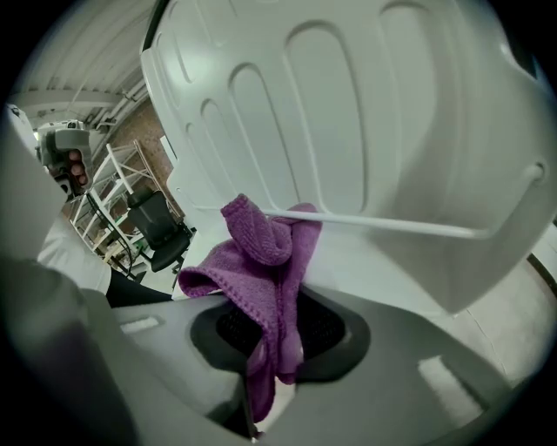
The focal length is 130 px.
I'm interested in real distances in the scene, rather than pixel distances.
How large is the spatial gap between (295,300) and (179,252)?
1422 millimetres

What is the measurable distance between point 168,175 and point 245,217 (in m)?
2.425

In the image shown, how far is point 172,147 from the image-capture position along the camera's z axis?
15.5 centimetres

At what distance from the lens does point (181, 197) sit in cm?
18.2

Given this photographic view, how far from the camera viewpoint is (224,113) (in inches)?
3.90

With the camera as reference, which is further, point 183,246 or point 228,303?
point 183,246

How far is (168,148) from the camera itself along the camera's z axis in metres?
1.022

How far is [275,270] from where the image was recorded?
99 millimetres

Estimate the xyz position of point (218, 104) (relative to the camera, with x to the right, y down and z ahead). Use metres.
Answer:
(-0.060, -0.110, 0.095)

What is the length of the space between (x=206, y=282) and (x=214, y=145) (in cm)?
14.7

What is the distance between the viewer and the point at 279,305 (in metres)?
0.089

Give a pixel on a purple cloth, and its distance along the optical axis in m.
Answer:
[266, 260], 0.090 m

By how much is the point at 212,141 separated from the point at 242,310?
171 millimetres

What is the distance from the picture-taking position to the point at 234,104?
0.289 ft

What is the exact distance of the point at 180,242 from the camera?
3.736ft

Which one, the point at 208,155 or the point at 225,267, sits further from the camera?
the point at 208,155

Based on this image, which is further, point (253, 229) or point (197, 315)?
point (253, 229)

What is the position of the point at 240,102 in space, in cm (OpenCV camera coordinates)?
(-3.4, -9.7, 8.4)
